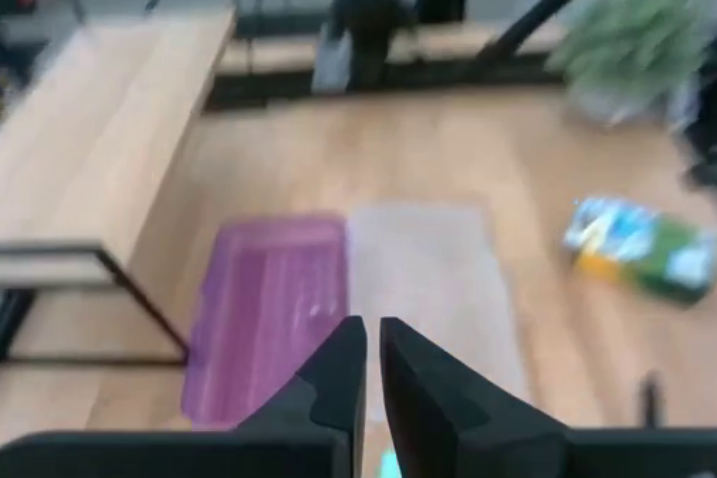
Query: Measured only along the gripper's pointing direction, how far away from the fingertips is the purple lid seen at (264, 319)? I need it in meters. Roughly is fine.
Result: I'd say 0.29 m.
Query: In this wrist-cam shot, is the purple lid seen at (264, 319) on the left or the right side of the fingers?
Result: left
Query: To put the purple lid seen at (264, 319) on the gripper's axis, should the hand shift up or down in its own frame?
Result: It's down.
